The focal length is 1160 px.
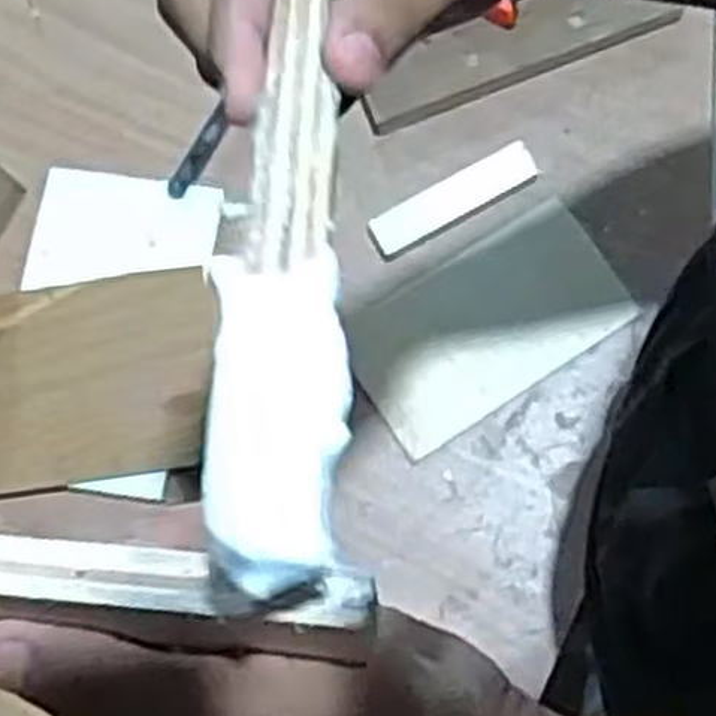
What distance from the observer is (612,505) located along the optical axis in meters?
0.552

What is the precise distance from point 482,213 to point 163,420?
0.249 metres

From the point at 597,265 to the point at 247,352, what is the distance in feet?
1.820

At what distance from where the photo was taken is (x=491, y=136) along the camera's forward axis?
0.778m

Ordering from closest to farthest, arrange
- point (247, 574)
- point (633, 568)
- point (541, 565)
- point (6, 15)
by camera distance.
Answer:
point (247, 574)
point (633, 568)
point (541, 565)
point (6, 15)

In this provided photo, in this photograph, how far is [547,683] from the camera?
0.708 metres

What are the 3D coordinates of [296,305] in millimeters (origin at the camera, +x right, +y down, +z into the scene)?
(-13, -11, 250)

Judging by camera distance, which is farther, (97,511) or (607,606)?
(97,511)

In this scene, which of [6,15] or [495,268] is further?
[6,15]

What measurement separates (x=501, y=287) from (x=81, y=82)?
0.333 meters

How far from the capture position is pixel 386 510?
0.738 metres

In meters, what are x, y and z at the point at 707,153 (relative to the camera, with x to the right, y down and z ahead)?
(0.238, -0.139, 0.770)

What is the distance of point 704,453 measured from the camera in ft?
1.546

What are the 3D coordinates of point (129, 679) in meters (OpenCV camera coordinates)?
(-0.049, 0.069, 0.255)

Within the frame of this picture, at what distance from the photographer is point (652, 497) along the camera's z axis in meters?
0.513

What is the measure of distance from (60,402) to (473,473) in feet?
0.884

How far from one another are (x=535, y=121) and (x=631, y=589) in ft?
1.179

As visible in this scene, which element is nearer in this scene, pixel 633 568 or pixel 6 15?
pixel 633 568

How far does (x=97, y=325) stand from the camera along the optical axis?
0.773 meters

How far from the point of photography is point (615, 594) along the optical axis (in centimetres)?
56.2

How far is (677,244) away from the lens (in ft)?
2.513

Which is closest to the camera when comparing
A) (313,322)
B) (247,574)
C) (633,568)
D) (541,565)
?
(247,574)

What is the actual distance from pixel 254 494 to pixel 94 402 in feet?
1.839
